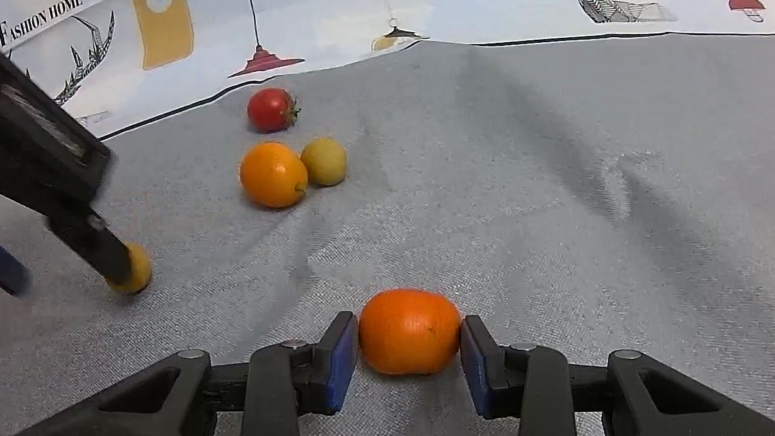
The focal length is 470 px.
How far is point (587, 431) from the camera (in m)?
0.124
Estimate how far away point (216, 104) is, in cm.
35.0
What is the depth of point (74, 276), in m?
0.219
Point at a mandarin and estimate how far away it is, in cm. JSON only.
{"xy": [410, 331], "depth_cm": 13.6}
